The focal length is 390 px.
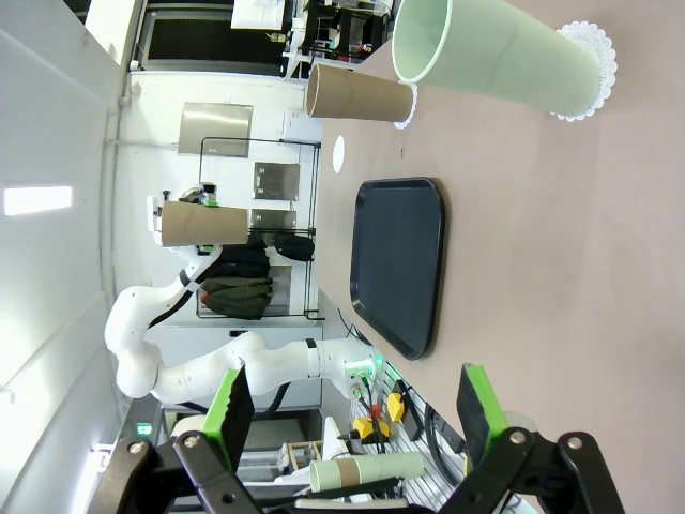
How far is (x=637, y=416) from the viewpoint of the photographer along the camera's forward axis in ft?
0.701

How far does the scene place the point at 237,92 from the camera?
3.972 m

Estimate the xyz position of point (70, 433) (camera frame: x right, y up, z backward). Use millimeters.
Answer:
(-2344, -1372, -2536)

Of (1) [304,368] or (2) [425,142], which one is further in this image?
(1) [304,368]

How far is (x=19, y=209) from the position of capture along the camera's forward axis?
6.101 ft

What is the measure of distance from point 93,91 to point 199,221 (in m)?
3.298

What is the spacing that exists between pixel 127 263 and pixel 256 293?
1.567 m

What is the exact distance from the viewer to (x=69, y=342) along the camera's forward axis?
269.7cm

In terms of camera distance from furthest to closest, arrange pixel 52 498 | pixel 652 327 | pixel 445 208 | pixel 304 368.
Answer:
pixel 52 498 > pixel 304 368 > pixel 445 208 > pixel 652 327

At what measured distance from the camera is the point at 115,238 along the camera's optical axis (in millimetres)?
3882

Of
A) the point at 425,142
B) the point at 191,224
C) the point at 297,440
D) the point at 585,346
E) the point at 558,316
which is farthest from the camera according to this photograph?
the point at 297,440

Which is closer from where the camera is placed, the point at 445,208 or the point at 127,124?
the point at 445,208

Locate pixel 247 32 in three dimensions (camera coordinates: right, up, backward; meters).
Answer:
(-1.145, 2.856, -3.920)

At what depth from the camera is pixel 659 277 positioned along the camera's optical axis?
0.679 ft

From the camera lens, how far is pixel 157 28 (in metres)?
3.591

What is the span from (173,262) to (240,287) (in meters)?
0.863

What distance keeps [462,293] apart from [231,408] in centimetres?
37.5

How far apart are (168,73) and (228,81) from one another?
71.8 cm

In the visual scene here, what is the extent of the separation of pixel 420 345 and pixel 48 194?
297.5cm

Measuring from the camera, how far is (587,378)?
268mm

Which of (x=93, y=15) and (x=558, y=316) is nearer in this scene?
(x=558, y=316)

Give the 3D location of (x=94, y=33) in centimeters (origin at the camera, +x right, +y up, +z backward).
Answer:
(-265.2, 254.2, -295.1)

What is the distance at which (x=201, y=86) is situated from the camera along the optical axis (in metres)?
3.843
